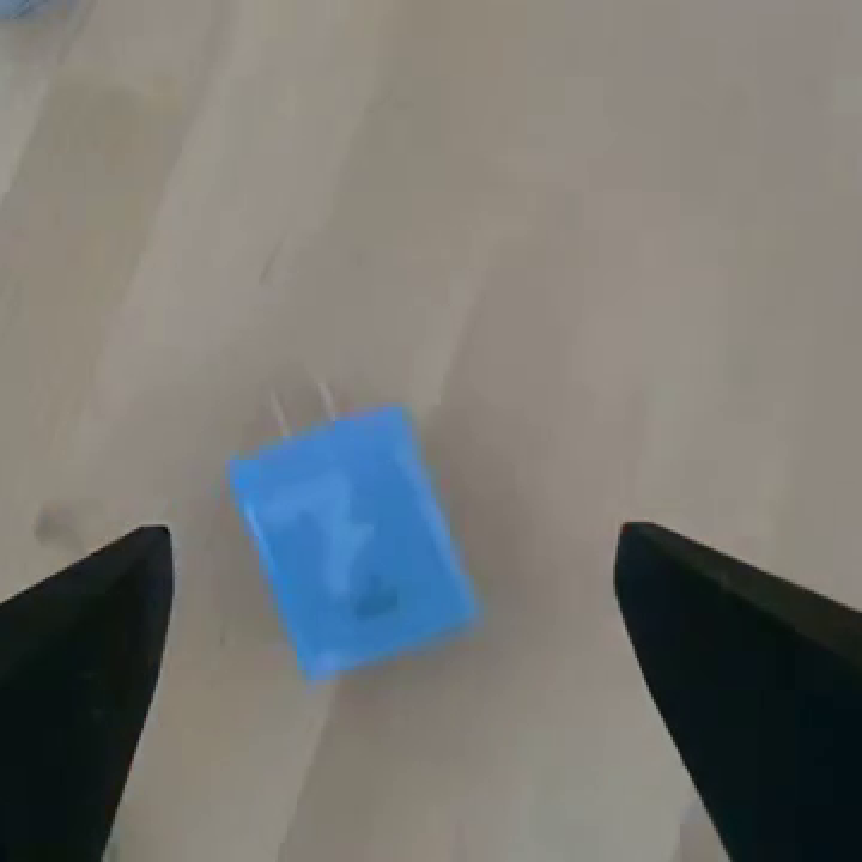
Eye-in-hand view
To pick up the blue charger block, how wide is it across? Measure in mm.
45 millimeters
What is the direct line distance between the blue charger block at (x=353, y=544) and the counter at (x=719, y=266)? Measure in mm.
124 millimeters
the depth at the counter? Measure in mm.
208 millimeters
